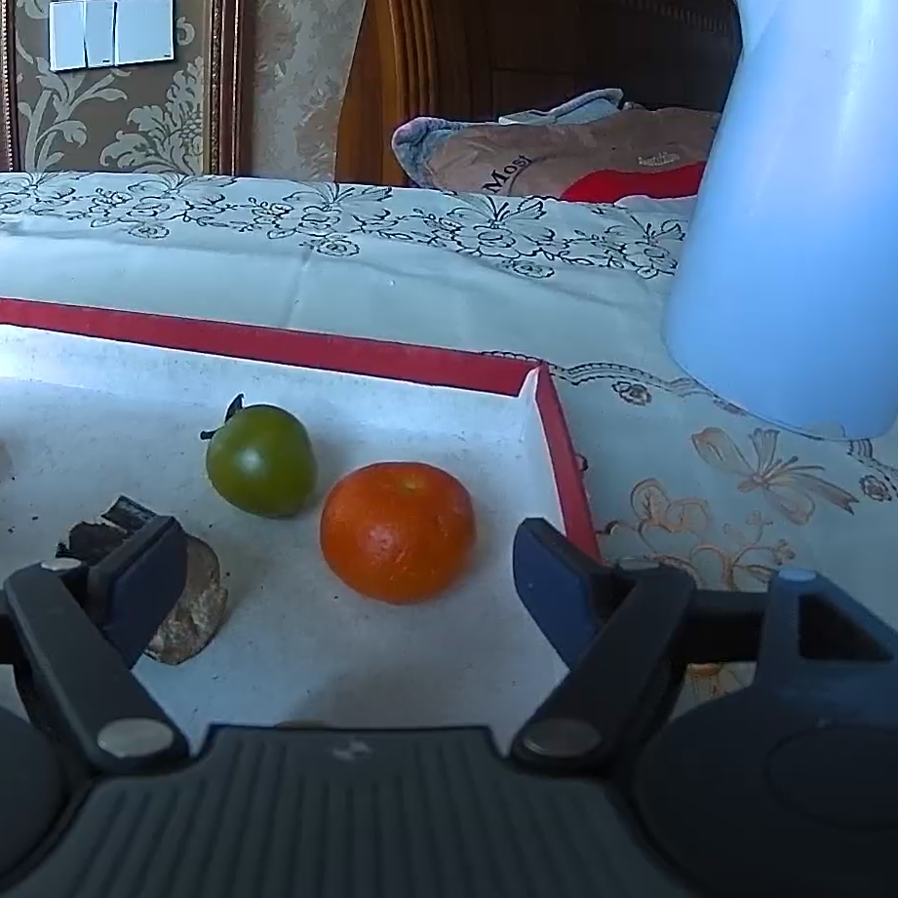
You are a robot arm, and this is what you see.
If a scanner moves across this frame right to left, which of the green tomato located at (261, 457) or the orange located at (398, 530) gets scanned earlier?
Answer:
The orange.
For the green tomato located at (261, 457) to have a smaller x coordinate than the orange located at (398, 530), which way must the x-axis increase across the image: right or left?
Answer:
Right.
